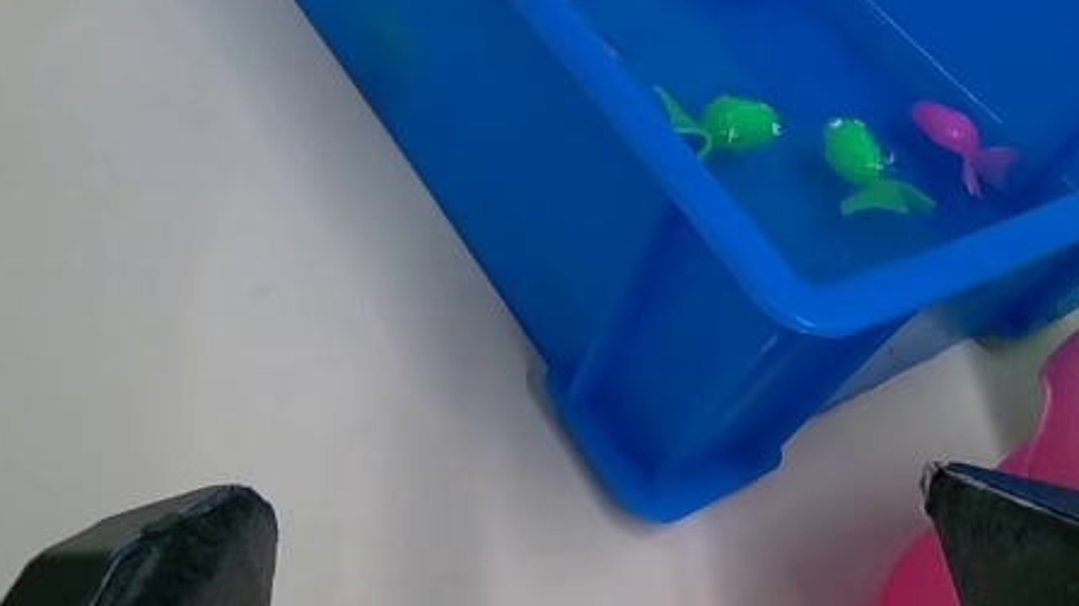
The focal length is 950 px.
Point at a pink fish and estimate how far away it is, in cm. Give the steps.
Location: (990, 165)
Endpoints: (913, 115), (1005, 181)
Size in pixels = sqrt((1005 - 913)^2 + (181 - 115)^2) = 113 px
Physical size ≈ 3.7 cm
Distance from the camera = focal length * physical size / size in pixels = 950 * 3.7 / 113 = 31.1 cm
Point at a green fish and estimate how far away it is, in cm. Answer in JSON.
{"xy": [855, 158], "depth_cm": 29.3}
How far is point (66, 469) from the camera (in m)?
0.20
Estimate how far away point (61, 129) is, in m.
0.24
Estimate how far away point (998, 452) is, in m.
0.27
